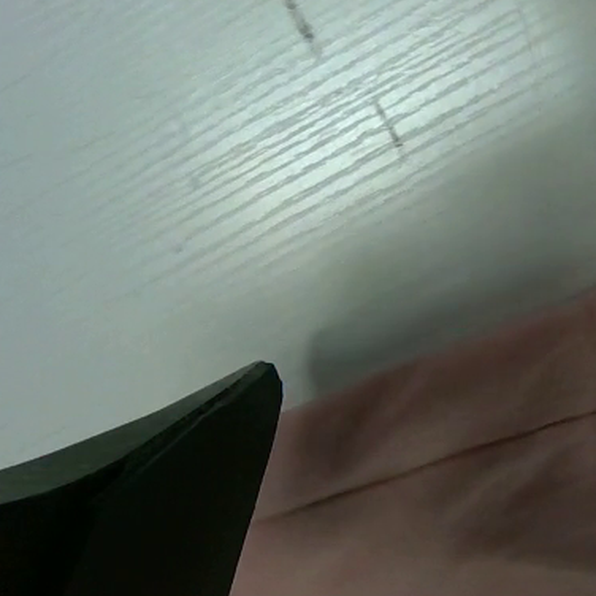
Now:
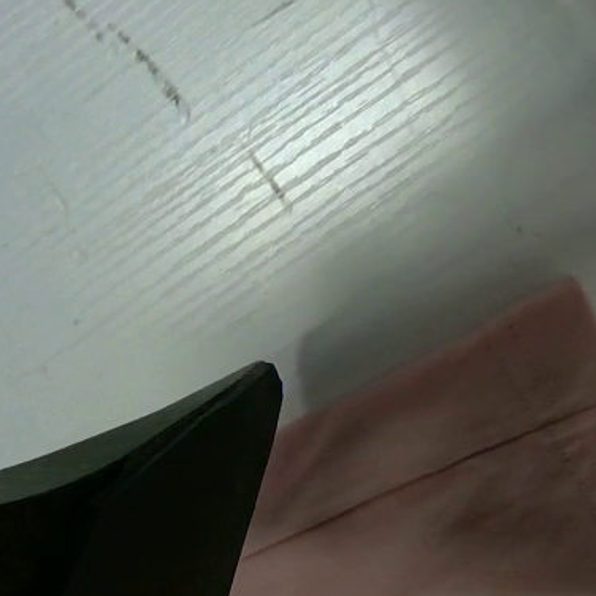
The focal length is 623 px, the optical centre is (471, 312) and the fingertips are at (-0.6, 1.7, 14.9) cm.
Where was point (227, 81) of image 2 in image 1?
[362, 24]
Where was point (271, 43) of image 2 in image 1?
out of view
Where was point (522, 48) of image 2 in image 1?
out of view
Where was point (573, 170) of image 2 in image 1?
out of view
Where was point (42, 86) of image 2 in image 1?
[179, 10]
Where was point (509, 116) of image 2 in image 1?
out of view
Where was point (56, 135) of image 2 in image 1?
[185, 61]
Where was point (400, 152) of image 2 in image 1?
[522, 114]
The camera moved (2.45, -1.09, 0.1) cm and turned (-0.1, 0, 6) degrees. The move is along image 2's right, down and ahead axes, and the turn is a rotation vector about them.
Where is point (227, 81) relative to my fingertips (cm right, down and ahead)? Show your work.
In image 1: (362, 24)
Lens distortion: small
Corrected for the turn = (362, 24) rotated by (0.1, 0, -6) degrees = (332, 36)
Shift in x = 332 - 227 = 105 px
Pixels from centre = 332 - 471 = -139 px
Depth = (focal length × move right - pixels from centre × move ahead) / shift = (623 × 2.45 - (-139) × 0.1) / 105 = (1526.35 - (-13.9)) / 105 = 1540.25 / 105 = 14.7 cm
Right of the camera = (x - centre x) × depth / focal length = (227 - 471) × 14.7 / 623 = -5.8 cm
Down from the camera = (y - centre y) × depth / focal length = (81 - 312) × 14.7 / 623 = -5.5 cm
Offset = (right, down, depth) - fingertips = (-5.8, -5.5, 14.7) - (-0.6, 1.7, 14.9) = (-5.2, -7.2, -0.2) cm
Between the fingers? no
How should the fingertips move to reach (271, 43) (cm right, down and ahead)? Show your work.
In image 1: out of view, so can't triangulate
Estimated depth ≈ 14.3 cm
Right of the camera = (x - centre x) × depth / focal length = (271 - 471) × 14.3 / 623 = -4.6 cm
Down from the camera = (y - centre y) × depth / focal length = (43 - 312) × 14.3 / 623 = -6.2 cm
Offset = (right, down, depth) - fingertips = (-4.6, -6.2, 14.3) - (-0.6, 1.7, 14.9) = (-4.0, -7.9, -0.6) cm
Between the fingers? no
